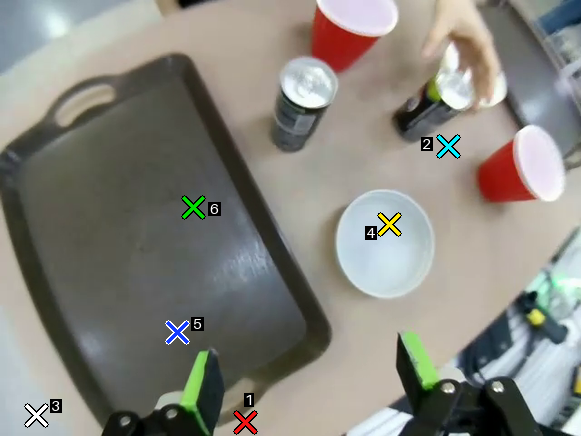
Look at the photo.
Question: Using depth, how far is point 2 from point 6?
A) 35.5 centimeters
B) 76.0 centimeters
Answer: A)

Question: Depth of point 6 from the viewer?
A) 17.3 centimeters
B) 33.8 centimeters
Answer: B)

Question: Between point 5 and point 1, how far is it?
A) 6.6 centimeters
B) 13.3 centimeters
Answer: B)

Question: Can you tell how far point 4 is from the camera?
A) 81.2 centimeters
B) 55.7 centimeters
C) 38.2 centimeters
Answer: C)

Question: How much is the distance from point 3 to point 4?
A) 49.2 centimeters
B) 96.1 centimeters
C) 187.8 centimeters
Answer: A)

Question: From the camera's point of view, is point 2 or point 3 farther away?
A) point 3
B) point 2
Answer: B)

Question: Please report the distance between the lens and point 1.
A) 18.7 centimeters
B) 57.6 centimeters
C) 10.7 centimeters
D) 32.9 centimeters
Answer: D)

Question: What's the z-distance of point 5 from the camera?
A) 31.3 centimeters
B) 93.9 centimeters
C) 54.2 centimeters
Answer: A)

